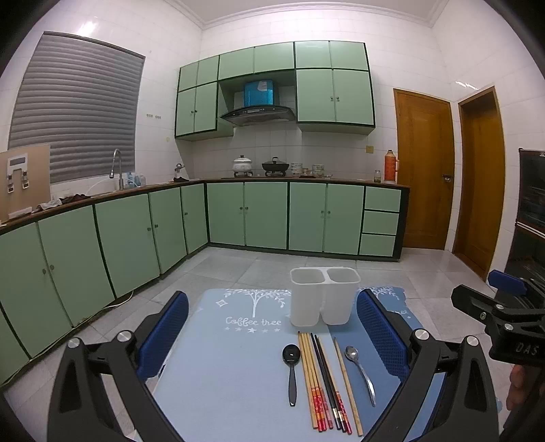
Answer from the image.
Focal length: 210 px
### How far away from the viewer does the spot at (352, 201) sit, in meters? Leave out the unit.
1.846

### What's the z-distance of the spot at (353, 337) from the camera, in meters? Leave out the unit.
0.393

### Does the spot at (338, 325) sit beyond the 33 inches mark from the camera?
No

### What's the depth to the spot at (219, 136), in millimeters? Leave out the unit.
2496

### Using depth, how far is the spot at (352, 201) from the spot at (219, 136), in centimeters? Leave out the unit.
185.9

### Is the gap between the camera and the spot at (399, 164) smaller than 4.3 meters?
Yes

